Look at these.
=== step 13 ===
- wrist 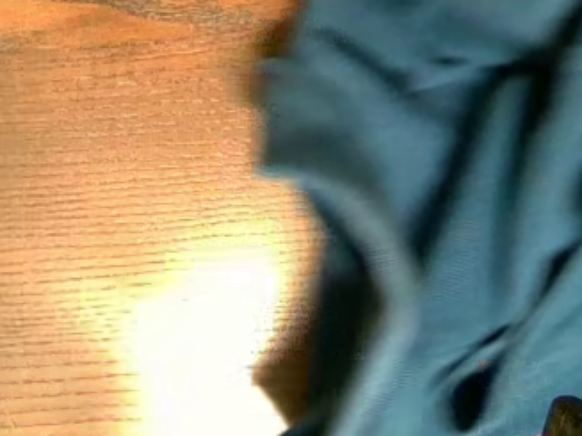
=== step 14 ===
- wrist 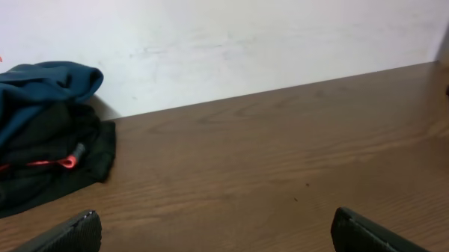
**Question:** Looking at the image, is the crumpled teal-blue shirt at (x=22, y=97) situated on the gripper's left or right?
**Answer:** left

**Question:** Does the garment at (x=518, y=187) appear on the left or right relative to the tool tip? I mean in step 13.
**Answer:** right

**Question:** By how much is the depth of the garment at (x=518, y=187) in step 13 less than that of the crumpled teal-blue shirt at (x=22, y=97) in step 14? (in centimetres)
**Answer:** 6.2

